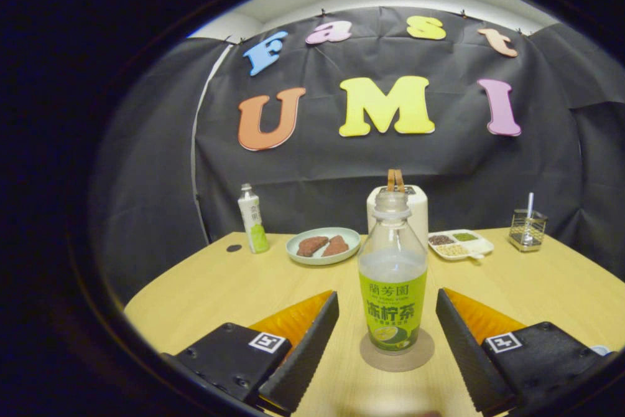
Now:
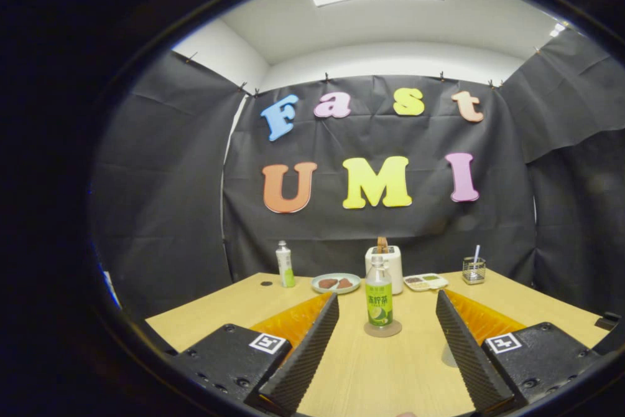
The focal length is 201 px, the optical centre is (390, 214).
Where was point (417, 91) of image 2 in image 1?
[435, 20]
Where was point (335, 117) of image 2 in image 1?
[332, 41]
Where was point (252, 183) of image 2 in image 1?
[227, 123]
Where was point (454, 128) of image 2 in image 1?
[484, 58]
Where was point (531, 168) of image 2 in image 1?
[576, 114]
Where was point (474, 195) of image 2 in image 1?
[516, 129]
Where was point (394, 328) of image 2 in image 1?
[420, 350]
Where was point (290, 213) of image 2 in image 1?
[269, 149]
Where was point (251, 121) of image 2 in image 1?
[232, 65]
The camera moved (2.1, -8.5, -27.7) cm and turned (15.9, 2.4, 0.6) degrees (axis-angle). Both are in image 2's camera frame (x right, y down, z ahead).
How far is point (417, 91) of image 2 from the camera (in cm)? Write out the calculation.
Match in image 1: (435, 20)
Lens distortion: too large to triangulate
Depth ≈ 101.8 cm
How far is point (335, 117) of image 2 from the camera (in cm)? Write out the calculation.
Match in image 1: (332, 41)
Lens distortion: too large to triangulate
Depth ≈ 98.0 cm
